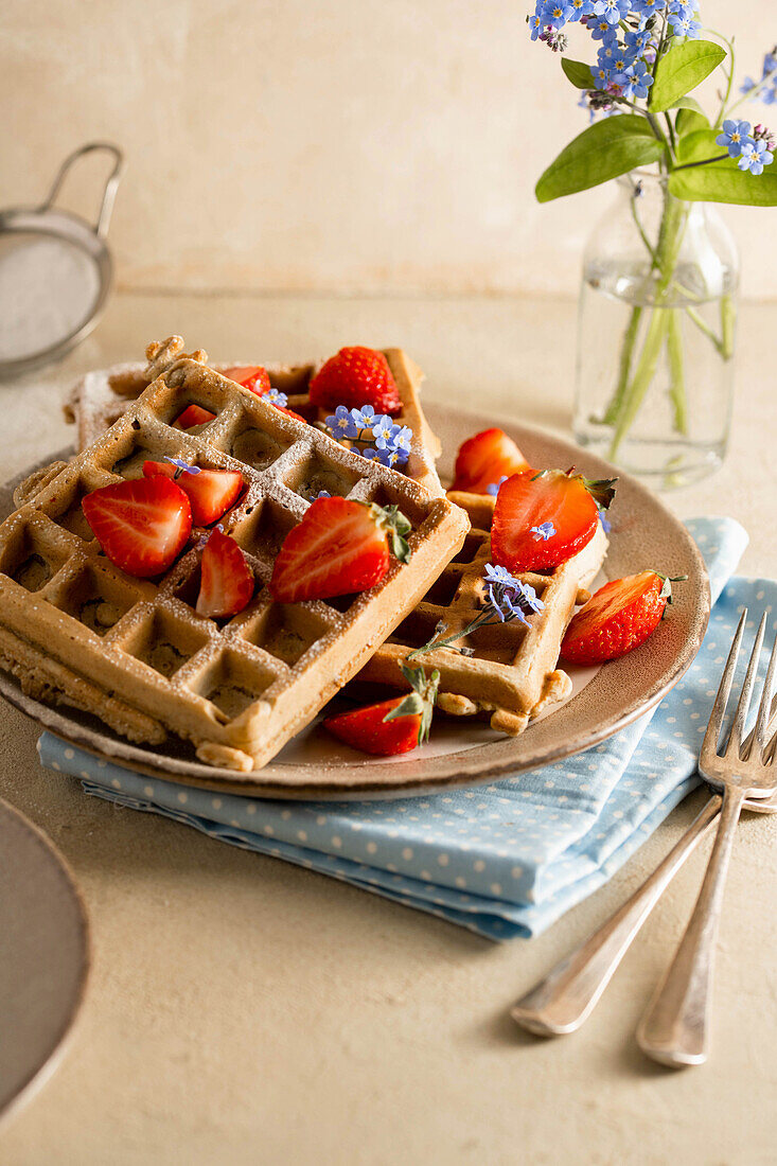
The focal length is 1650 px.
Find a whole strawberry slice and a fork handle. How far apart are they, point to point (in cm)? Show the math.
Whole strawberry slice: pixel (338, 549), depth ≈ 55.8 cm
Fork handle: pixel (693, 964), depth ≈ 50.1 cm
Gap in the image plane ≈ 16.7 cm
Depth gap = 55.8 - 50.1 = 5.7 cm
Straight-line distance = sqrt(gap in the image plane^2 + depth gap^2) = sqrt(16.7^2 + 5.7^2) = 17.6 cm
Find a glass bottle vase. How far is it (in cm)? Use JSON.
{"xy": [657, 336], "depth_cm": 74.1}
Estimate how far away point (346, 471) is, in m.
0.60
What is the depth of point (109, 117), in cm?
91.4
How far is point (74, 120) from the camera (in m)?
0.92
